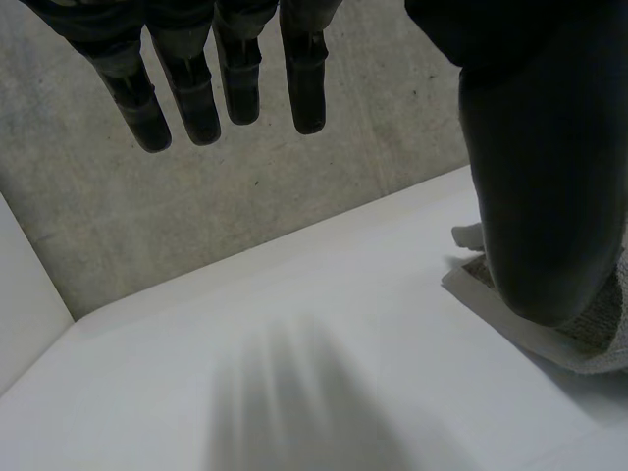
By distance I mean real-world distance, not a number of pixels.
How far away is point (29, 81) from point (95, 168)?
14.4 centimetres

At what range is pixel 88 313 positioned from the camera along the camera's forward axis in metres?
0.638

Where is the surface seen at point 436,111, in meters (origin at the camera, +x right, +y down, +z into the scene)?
(0.213, -0.224, 0.675)

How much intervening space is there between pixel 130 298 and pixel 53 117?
29.7cm

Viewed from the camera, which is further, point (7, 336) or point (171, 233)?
point (171, 233)

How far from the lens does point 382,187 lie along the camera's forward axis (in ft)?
2.249

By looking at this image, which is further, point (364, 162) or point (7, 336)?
point (364, 162)

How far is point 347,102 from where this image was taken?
2.110 ft

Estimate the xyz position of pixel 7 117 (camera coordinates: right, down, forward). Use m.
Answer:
(-0.449, -0.178, 0.557)

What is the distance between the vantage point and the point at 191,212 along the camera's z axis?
2.079 ft

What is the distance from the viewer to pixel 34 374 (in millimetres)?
453

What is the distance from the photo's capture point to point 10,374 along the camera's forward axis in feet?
1.458

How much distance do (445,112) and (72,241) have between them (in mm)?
664

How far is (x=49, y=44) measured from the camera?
54.7cm

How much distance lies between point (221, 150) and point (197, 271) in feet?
0.665

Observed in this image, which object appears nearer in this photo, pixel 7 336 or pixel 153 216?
pixel 7 336

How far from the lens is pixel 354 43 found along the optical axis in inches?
24.61

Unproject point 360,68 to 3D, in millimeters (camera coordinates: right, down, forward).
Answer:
(76, -283, 635)

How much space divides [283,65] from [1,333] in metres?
0.531

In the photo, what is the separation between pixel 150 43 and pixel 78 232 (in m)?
0.312

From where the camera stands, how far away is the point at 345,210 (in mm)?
681
